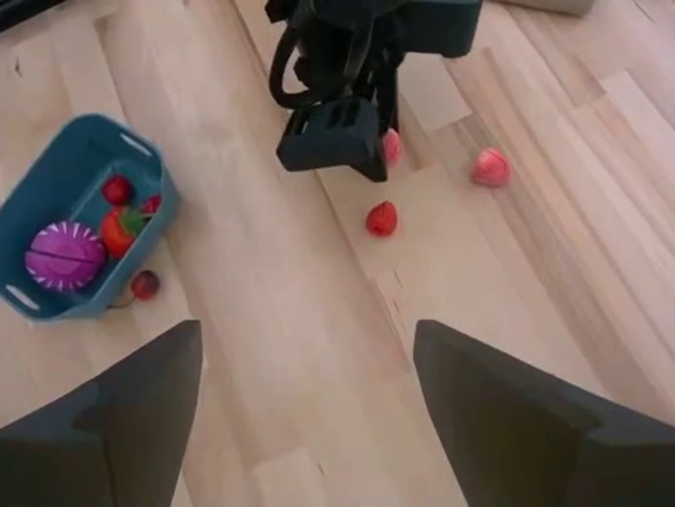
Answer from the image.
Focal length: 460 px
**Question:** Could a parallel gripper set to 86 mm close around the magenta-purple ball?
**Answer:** yes

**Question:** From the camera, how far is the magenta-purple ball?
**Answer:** 349 mm

